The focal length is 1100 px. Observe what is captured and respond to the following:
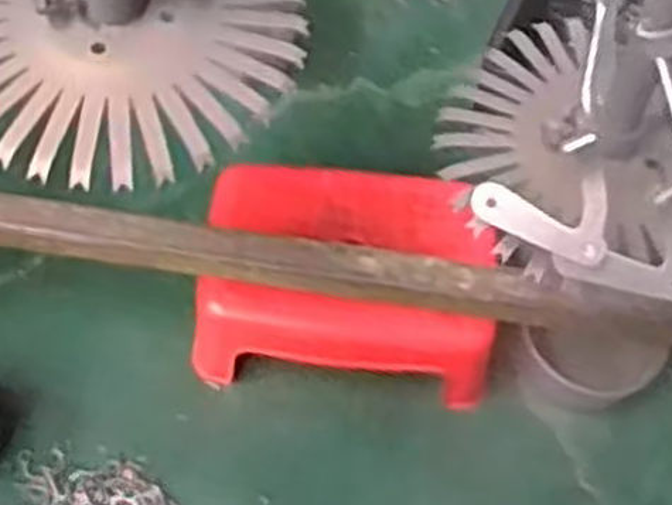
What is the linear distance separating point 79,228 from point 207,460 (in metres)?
0.221

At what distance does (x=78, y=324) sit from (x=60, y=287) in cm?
3.7

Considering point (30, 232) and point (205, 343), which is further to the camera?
point (205, 343)

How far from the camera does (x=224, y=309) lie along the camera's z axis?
0.876 m

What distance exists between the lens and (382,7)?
3.757 feet

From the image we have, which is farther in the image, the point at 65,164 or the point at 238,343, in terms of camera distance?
the point at 238,343

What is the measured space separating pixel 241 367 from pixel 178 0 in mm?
396

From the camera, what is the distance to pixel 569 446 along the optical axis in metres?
0.930

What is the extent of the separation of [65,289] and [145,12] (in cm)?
43.6

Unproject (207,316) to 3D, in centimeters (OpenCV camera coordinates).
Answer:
(-10.3, 5.1, 88.0)

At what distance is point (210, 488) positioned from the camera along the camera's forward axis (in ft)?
2.905

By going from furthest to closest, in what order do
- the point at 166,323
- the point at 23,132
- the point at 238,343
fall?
the point at 166,323 → the point at 238,343 → the point at 23,132

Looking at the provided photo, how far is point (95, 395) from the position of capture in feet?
3.164

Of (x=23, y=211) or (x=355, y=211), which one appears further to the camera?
(x=355, y=211)

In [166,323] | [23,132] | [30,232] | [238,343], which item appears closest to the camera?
[23,132]

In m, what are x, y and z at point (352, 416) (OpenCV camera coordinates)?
(0.013, 0.138, 0.939)

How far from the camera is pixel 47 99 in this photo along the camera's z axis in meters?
0.571

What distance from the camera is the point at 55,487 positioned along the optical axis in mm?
874

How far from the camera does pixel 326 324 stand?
2.860ft

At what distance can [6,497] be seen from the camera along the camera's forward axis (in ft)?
2.854

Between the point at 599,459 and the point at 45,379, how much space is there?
47.5 centimetres

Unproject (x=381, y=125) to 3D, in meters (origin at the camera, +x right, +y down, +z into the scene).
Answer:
(0.045, -0.128, 1.108)
